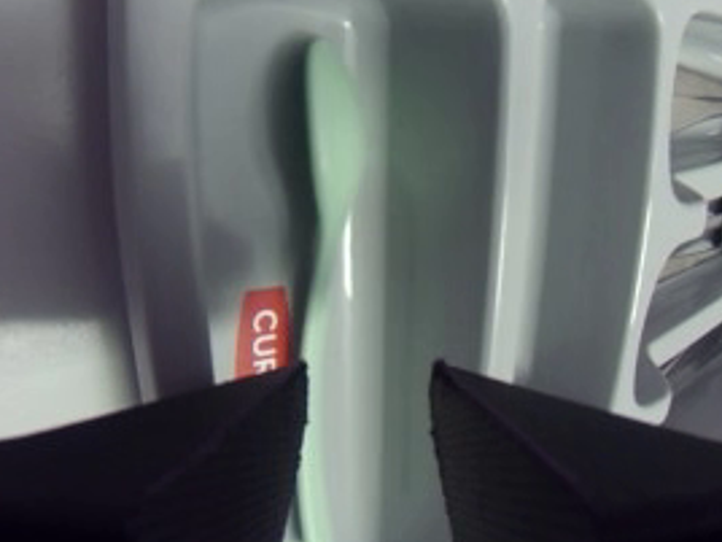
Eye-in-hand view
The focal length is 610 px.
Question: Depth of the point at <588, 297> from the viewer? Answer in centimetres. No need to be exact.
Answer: Around 16 cm

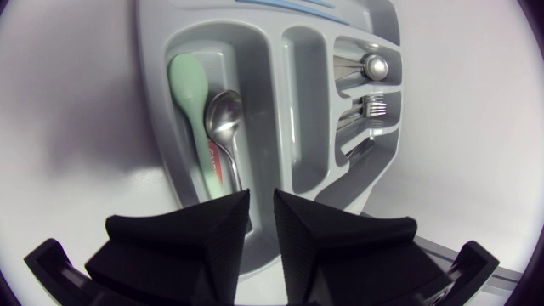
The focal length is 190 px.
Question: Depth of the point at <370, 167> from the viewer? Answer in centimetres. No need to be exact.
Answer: Around 26 cm

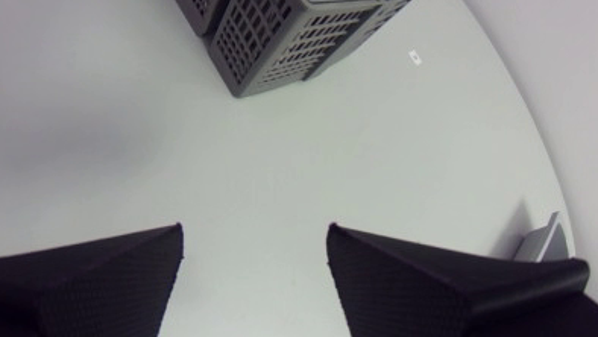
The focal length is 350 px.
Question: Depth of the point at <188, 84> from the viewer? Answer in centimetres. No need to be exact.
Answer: Around 24 cm

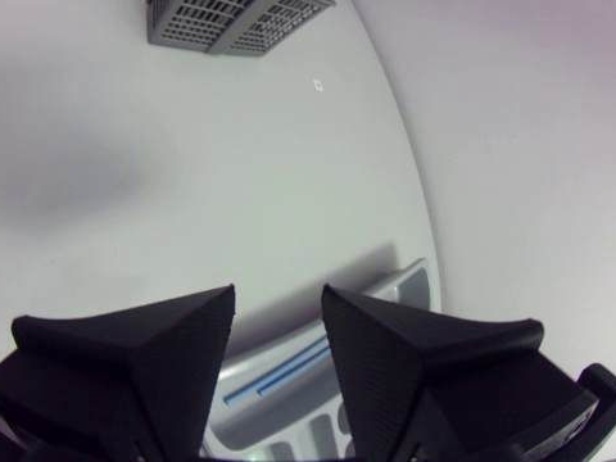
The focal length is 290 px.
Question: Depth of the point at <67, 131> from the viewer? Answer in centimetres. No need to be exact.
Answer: Around 15 cm

